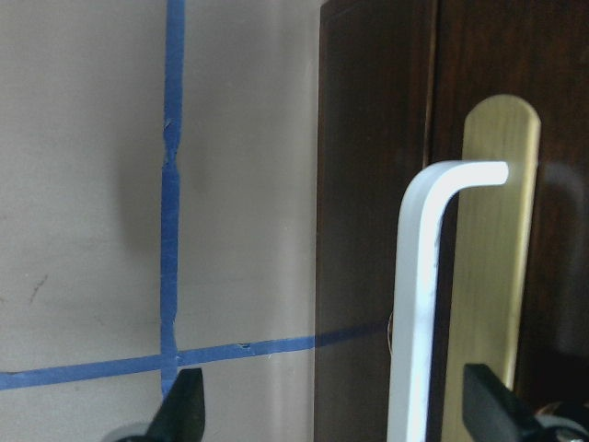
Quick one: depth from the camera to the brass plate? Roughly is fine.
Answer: 141 mm
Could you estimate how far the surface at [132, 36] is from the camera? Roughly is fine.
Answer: 236 mm
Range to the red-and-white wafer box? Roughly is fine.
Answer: No red-and-white wafer box in this image
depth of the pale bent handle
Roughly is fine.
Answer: 135 mm
